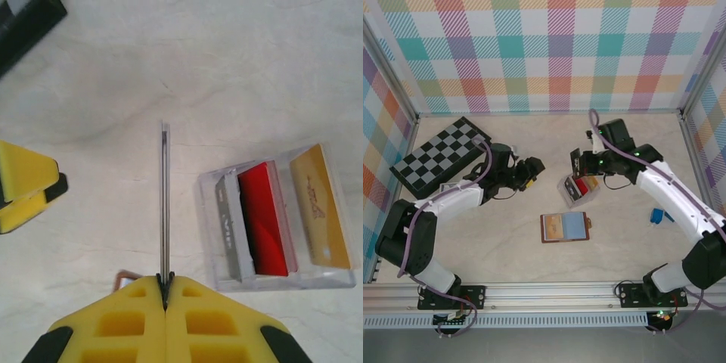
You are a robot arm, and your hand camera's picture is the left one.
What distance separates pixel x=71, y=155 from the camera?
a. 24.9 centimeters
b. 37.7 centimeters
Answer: b. 37.7 centimeters
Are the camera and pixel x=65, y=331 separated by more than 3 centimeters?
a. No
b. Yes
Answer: b. Yes
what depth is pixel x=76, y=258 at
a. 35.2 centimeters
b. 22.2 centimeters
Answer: a. 35.2 centimeters
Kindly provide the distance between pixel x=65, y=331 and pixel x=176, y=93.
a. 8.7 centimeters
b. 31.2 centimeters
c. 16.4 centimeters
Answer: b. 31.2 centimeters
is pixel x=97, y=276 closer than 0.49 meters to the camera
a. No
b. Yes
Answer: b. Yes
